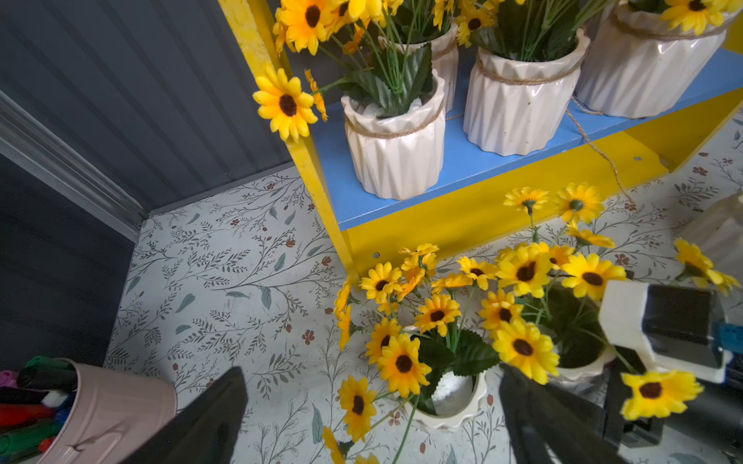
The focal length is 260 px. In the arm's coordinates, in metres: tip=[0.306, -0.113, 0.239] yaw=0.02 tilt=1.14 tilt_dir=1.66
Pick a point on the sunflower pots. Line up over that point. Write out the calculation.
Sunflower pots: at (450, 405)
Going straight down, the gripper lands at: (402, 424)
Offset right in the image ≈ 0.044 m
Offset up in the image ≈ 0.008 m
Image right, in the arm's axes = (cos(yaw), sin(yaw)) = (cos(0.02), sin(0.02)) = (1.000, 0.020)
Image up, in the arm's axes = (-sin(yaw), cos(yaw)) = (-0.020, 1.000)
Move = offset right × image right + offset up × image up = 0.044 × (1.000, 0.020) + 0.008 × (-0.020, 1.000) = (0.044, 0.009) m
New position = tip + move = (0.306, -0.113) + (0.044, 0.009) = (0.350, -0.104) m
Length of the move = √(0.044² + 0.009²) = 0.045 m
Lined up already (within 0.02 m)? 0.045 ≥ 0.02, so no
